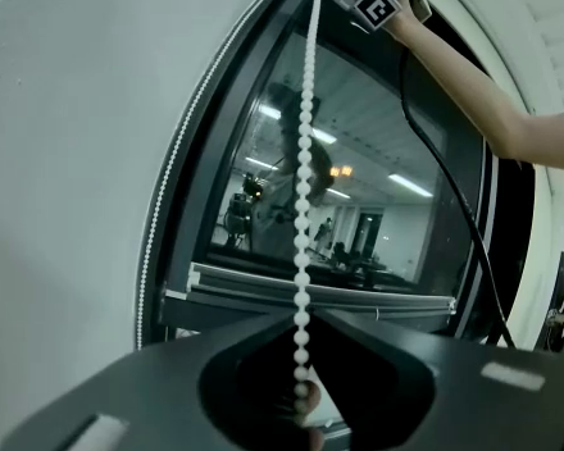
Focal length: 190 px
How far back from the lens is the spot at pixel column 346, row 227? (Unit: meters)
~0.352 meters

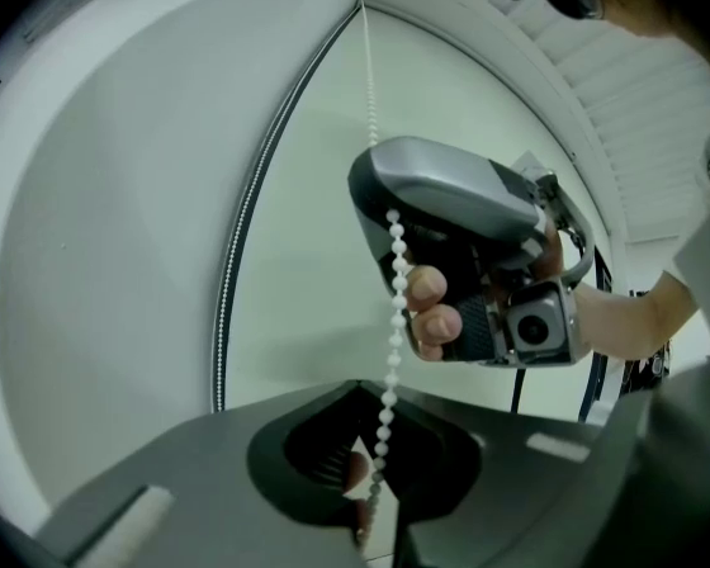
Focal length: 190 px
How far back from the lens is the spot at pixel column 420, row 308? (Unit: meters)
~0.114 meters

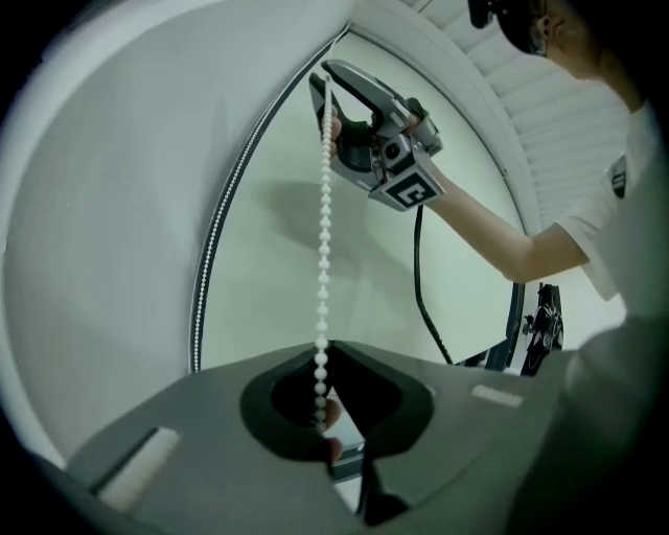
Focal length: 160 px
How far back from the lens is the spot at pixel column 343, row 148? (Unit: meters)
~0.151 meters

